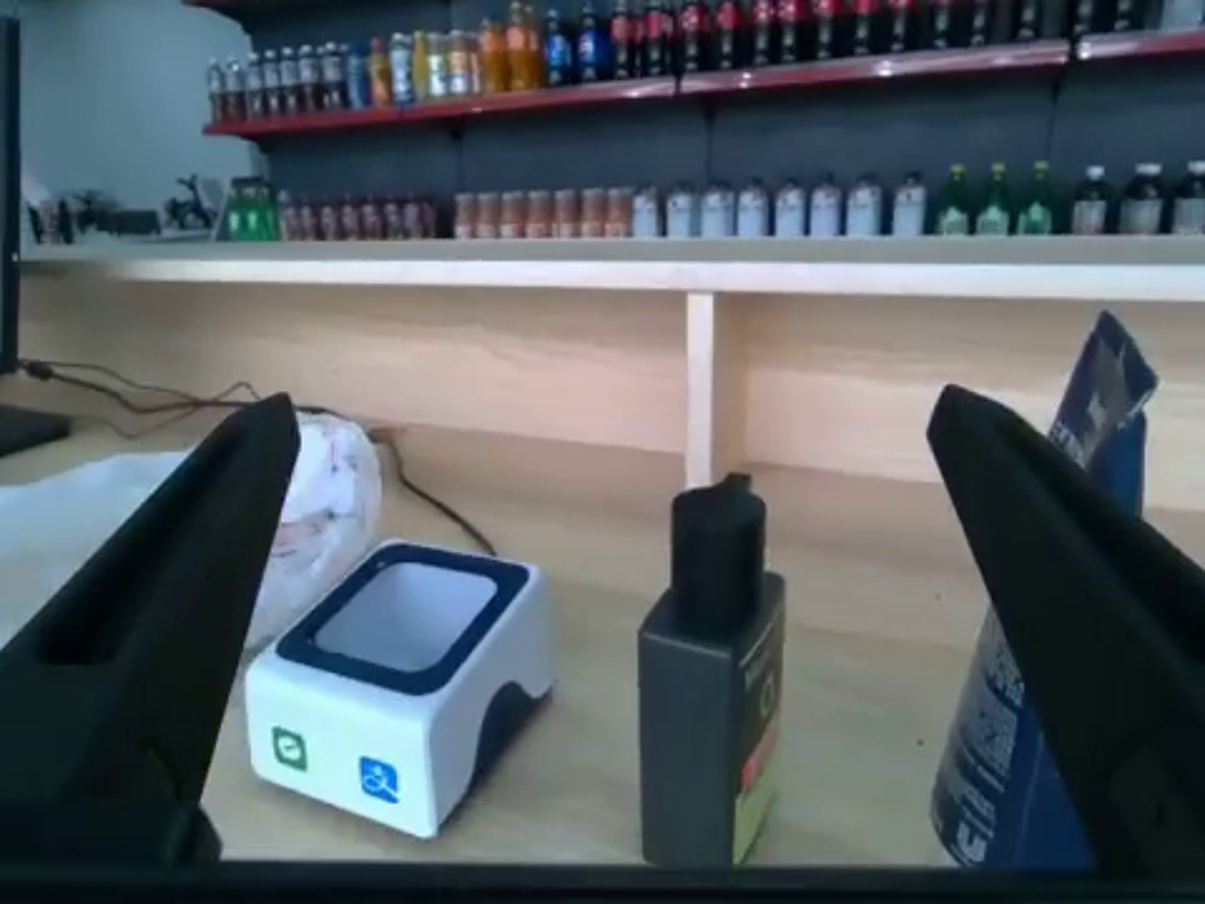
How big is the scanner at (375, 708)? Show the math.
Real size ≈ 12.8 cm
Edge pixels: (307, 795), (496, 557)
Apparent size = √((496 - 307)² + (795 - 557)²) = 304 px
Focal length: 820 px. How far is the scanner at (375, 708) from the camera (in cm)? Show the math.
Depth = focal length · real size / apparent size = 820 · 12.8 / 304 = 34.5 cm
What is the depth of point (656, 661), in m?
0.254
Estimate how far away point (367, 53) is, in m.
2.185
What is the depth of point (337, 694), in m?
0.316
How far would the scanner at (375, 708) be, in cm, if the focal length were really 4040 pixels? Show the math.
Depth = focal length · real size / apparent size = 4040 · 12.8 / 304 = 170.1 cm
